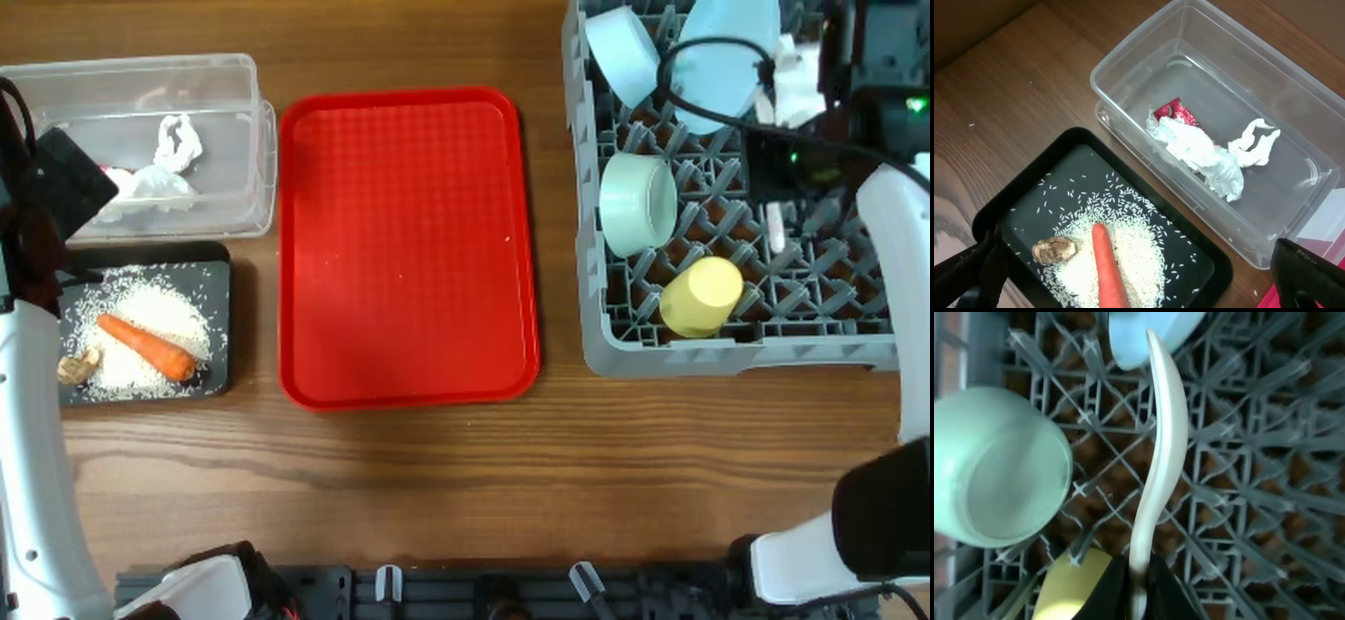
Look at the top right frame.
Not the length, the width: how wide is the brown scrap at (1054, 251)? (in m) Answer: 0.03 m
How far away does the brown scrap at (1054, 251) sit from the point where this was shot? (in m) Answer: 0.32 m
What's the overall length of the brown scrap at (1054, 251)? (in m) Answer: 0.05 m
